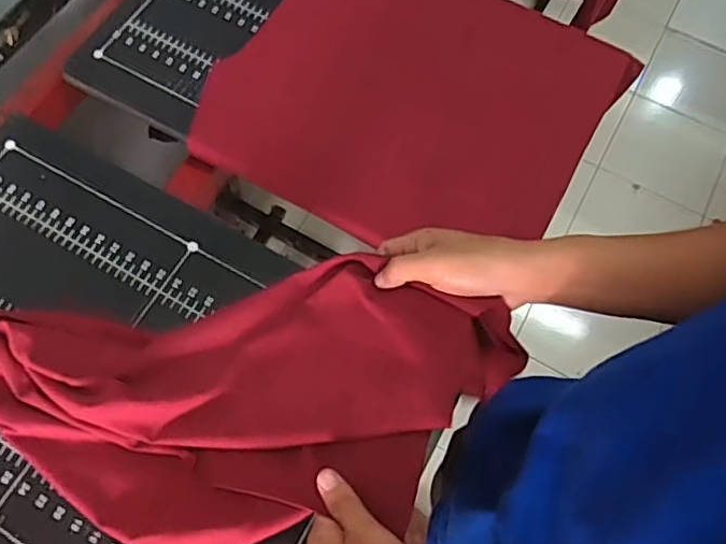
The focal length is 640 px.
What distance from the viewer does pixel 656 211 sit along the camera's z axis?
179.5cm

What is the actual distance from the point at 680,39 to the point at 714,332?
6.997 feet

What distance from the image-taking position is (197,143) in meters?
0.75

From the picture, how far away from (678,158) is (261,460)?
1.94 metres

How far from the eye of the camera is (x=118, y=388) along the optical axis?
576mm

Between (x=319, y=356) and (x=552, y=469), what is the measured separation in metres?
0.20

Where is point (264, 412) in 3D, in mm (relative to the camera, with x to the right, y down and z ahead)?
(-83, 118, 529)

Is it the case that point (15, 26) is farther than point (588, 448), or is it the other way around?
point (15, 26)

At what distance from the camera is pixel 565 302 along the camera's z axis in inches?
19.80

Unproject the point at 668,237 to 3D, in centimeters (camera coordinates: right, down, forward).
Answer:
(22.3, -2.5, 48.3)

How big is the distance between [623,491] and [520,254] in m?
0.19

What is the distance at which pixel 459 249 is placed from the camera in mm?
490

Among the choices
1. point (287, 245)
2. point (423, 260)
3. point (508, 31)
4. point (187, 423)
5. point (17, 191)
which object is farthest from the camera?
point (287, 245)

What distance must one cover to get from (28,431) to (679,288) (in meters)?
0.57

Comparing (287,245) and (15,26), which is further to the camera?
(287,245)

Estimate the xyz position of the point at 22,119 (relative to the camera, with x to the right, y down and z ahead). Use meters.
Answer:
(-0.395, -0.176, 0.720)

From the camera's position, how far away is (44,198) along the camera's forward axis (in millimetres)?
694

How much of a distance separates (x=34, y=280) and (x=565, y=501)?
1.810ft

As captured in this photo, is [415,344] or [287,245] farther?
[287,245]

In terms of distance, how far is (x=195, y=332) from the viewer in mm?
610

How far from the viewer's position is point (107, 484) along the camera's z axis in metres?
0.56

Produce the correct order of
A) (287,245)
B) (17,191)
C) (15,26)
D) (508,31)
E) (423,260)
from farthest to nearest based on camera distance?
(287,245)
(508,31)
(15,26)
(17,191)
(423,260)

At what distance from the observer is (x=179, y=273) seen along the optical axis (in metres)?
0.67
